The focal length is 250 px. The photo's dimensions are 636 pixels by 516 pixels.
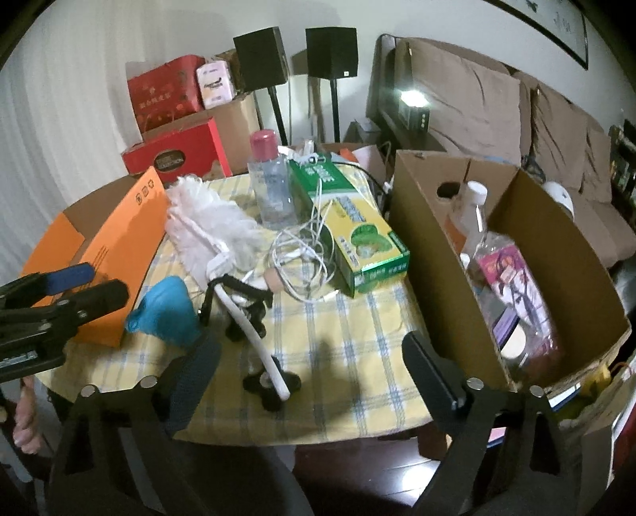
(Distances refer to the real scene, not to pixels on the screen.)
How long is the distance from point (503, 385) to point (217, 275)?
0.244 metres

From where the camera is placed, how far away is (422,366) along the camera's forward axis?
83 mm

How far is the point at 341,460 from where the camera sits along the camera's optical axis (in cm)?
53.8

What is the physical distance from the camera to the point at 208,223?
24.6cm

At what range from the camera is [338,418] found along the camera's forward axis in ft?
0.505

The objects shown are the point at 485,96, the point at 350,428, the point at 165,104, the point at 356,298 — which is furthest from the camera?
the point at 485,96

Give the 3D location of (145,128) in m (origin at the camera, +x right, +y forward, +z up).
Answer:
(-0.546, 0.576, 0.444)

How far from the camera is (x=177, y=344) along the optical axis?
183 millimetres

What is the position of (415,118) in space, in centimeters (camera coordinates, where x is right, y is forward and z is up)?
(27.5, 51.9, 38.1)

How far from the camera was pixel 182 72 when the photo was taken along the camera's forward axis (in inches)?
19.07

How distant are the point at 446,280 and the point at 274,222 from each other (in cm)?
20.2

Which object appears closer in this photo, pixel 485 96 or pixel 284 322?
pixel 284 322

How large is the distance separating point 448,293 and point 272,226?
21.3cm

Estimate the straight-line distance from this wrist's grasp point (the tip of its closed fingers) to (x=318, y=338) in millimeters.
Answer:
79

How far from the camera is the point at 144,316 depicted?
0.168 m

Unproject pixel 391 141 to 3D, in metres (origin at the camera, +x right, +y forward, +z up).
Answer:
(0.268, 0.717, 0.410)

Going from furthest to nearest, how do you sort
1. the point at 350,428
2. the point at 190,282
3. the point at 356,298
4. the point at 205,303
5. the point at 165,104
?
1. the point at 165,104
2. the point at 190,282
3. the point at 356,298
4. the point at 205,303
5. the point at 350,428

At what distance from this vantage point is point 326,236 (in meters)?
0.242

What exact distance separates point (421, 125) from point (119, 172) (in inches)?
33.02

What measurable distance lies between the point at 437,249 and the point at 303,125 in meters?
1.063

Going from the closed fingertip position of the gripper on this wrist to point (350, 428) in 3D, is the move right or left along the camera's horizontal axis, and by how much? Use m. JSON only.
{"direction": "right", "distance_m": 0.027}

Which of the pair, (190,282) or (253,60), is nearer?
(190,282)

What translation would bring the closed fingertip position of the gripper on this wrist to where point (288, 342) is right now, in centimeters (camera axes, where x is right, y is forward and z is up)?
(-2.1, 7.3, -3.2)

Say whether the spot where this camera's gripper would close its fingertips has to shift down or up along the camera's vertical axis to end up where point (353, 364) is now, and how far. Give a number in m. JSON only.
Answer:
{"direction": "down", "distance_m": 0.045}

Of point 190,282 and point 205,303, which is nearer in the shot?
point 205,303

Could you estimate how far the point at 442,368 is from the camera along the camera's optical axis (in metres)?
0.073

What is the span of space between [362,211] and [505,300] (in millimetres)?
238
